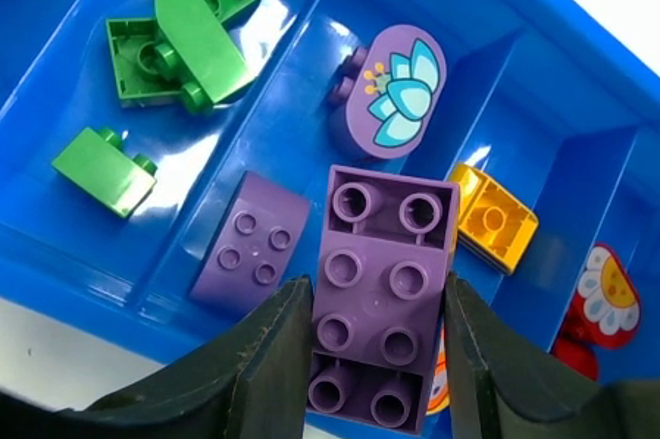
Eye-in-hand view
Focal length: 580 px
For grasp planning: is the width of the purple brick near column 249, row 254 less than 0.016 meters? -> No
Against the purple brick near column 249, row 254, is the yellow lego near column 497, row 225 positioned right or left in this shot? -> Right
